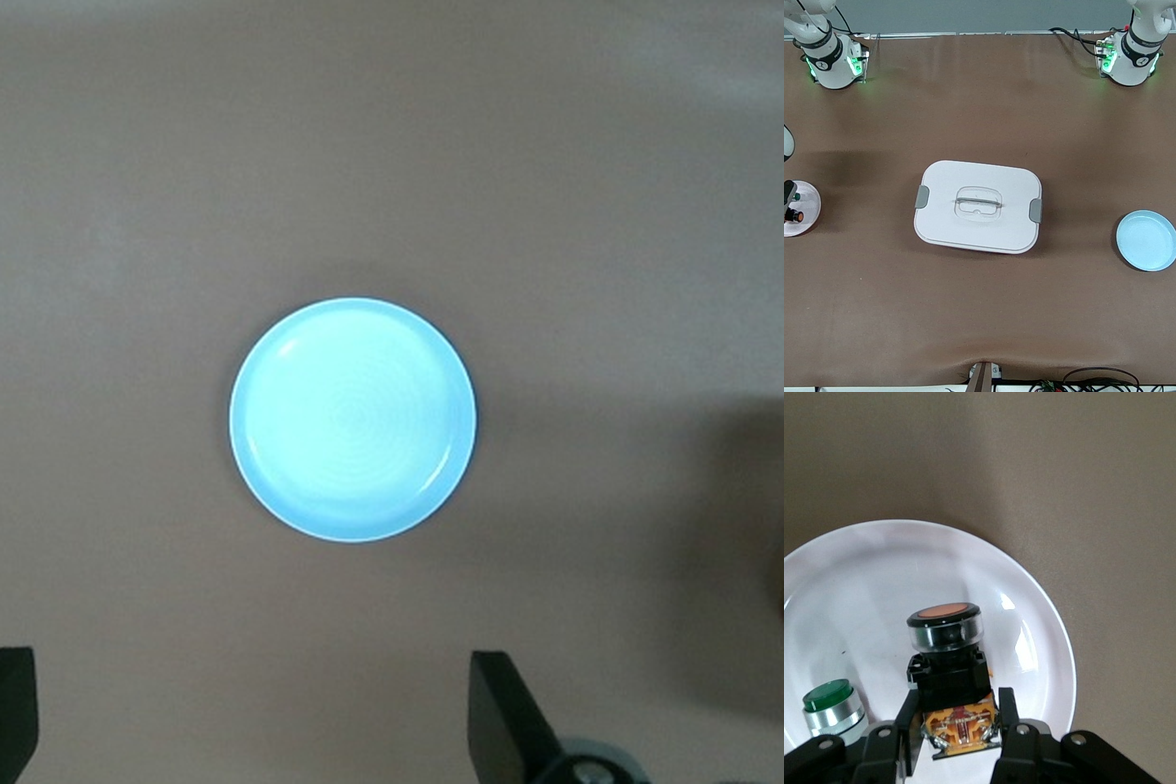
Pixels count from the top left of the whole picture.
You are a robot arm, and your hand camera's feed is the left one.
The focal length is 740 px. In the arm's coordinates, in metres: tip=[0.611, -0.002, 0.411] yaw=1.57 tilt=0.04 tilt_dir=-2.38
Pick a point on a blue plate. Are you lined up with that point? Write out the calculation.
Blue plate: at (354, 422)
Where the gripper would land: (300, 462)
Error right in the image ≈ 0.042 m
Error up in the image ≈ 0.030 m
Image right, in the arm's axes = (cos(yaw), sin(yaw)) = (cos(1.57), sin(1.57)) = (0.001, 1.000)
Image up, in the arm's axes = (-sin(yaw), cos(yaw)) = (-1.000, 0.001)
Move = error right × image right + error up × image up = 0.042 × (0.001, 1.000) + 0.030 × (-1.000, 0.001) = (-0.030, 0.042) m
Target = tip + move = (0.611, -0.002) + (-0.030, 0.042) = (0.581, 0.040) m
Length of the move = √((-0.030)² + 0.042²) = 0.052 m
Lined up (within 0.02 m)? 0.052 ≥ 0.02, so no
